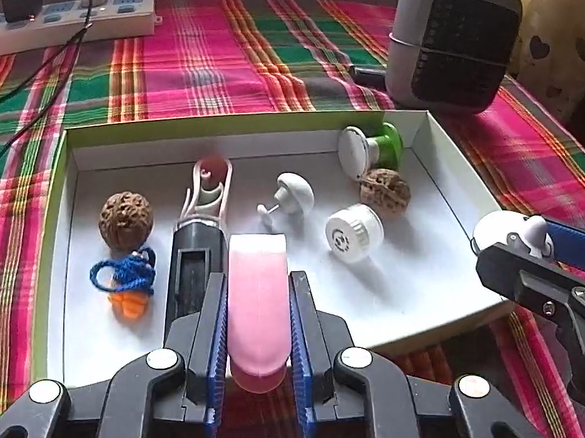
Width-wise, the white cap near [353, 232] comes in at 30 mm.
In this image, the depth of the white cap near [353, 232] is roughly 183 mm.
The distance between the lens and the white box near [457, 174] is 227 mm.
In the real scene, the white box near [457, 174] and the pink holder near [258, 305] are separated by 183 mm, point to point.
